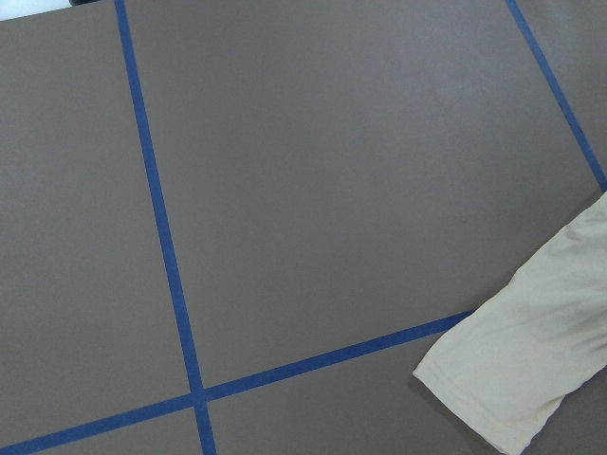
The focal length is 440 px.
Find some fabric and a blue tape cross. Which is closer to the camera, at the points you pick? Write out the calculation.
Fabric: at (505, 367), depth ≈ 35.5 cm
Blue tape cross: at (538, 49), depth ≈ 45.2 cm
Comparison: 35.5 < 45.2
Answer: fabric
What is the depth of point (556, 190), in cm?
40.7
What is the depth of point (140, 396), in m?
0.343
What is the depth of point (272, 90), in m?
0.426
